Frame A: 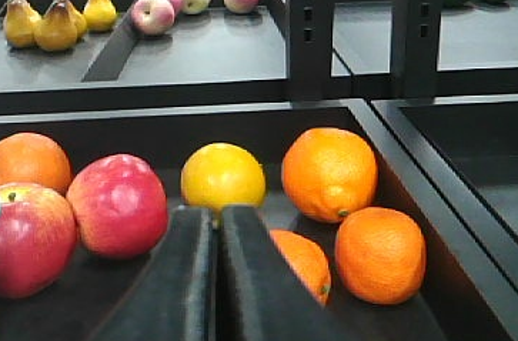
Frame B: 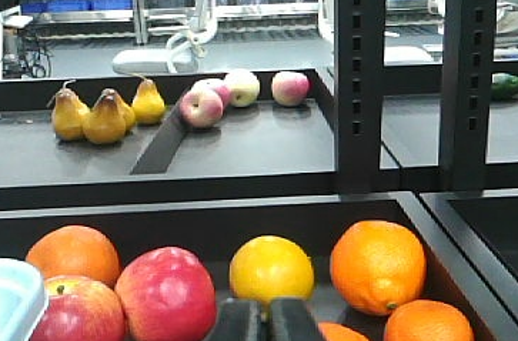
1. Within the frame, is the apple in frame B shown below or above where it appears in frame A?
Below
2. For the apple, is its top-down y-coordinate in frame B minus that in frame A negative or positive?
Positive
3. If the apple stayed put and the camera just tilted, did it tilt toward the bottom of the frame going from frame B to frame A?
Yes
